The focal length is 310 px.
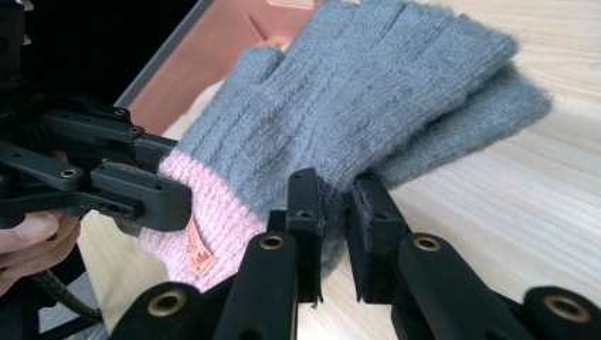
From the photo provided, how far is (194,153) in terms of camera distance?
137 millimetres

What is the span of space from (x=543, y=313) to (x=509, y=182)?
0.188m

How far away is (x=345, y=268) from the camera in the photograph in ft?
0.768

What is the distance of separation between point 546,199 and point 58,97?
295 mm

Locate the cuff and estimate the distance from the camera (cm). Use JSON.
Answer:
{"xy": [197, 251], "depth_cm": 13.1}

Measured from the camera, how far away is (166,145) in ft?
0.510

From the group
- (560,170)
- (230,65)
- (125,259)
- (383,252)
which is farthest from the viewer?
(230,65)

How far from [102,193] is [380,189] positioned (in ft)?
0.372

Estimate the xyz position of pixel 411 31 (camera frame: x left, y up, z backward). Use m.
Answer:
(-0.037, 0.045, -0.101)

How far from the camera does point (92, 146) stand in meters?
0.164

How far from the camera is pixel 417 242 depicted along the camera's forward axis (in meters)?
0.067

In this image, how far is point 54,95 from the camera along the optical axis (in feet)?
0.550

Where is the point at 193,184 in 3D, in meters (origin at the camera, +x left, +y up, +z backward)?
(0.046, -0.007, -0.134)

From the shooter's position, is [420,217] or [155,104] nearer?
[420,217]

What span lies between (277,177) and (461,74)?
63 millimetres

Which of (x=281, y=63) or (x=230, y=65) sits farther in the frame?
(x=230, y=65)

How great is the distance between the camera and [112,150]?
16.7 cm

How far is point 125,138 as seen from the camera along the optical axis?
0.158 meters
